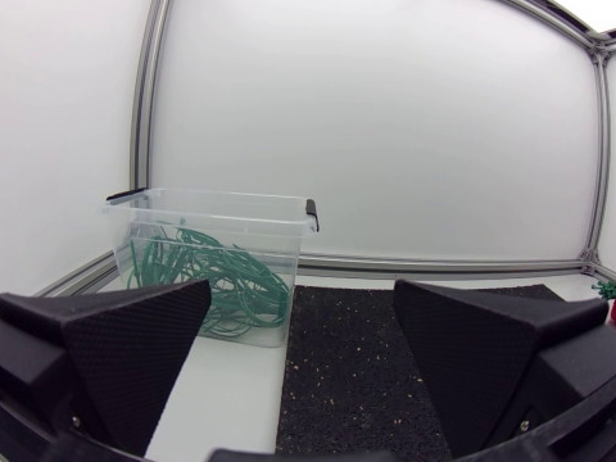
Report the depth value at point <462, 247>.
The depth of point <462, 247> is 65.4 cm.
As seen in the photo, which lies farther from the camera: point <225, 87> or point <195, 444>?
In terms of distance to the camera, between point <225, 87> and point <195, 444> the larger belongs to point <225, 87>.
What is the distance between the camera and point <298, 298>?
Point <298, 298> sits 47.8 cm from the camera.
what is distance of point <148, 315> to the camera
The estimated depth of point <148, 315> from the camera is 6.5 cm.
